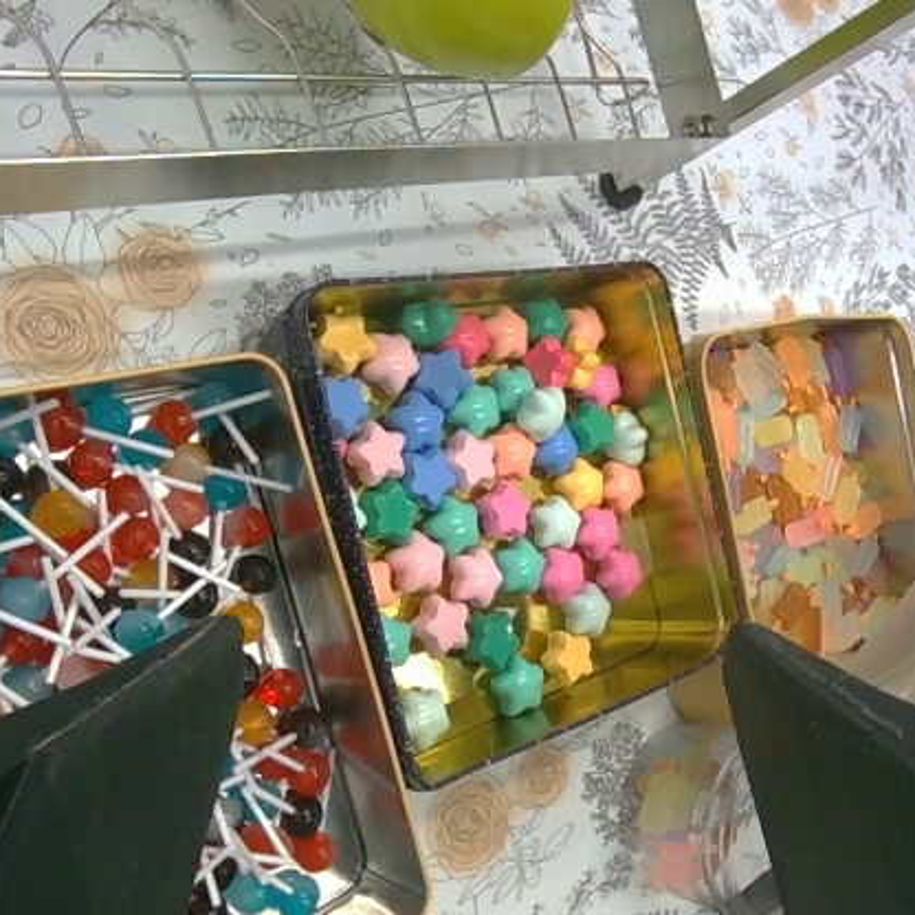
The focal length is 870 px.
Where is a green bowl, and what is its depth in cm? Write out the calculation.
Pixel: (467, 38)
Opposite edges: (379, 38), (555, 38)
Size in the image = 555 - 379 = 176 px
True size ≈ 5.9 cm
Distance = focal length * true size / size in the image = 870 * 5.9 / 176 = 29.2 cm
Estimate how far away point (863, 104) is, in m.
0.569
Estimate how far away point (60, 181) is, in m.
0.214
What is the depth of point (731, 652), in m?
0.146
